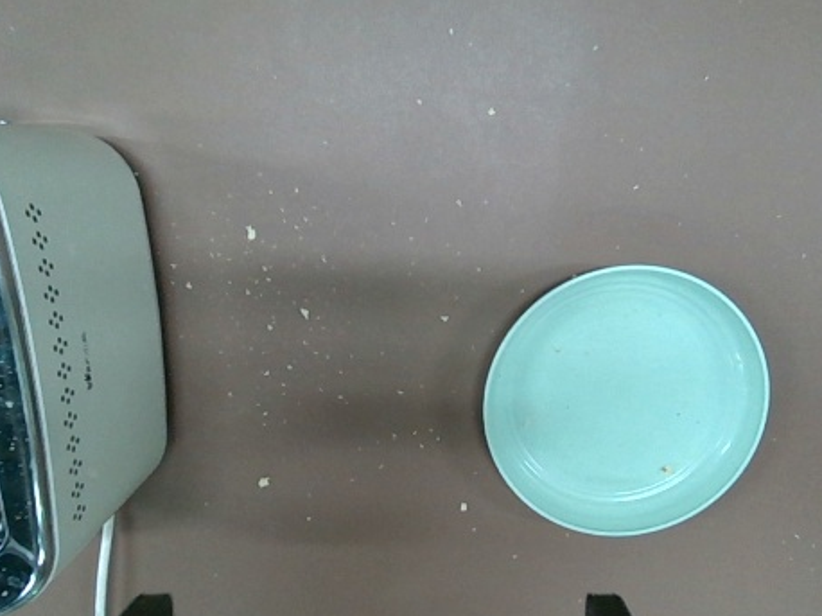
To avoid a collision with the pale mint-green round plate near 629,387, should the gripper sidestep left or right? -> left
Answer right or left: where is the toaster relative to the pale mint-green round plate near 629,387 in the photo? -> left
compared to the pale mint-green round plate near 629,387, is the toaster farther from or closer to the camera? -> closer
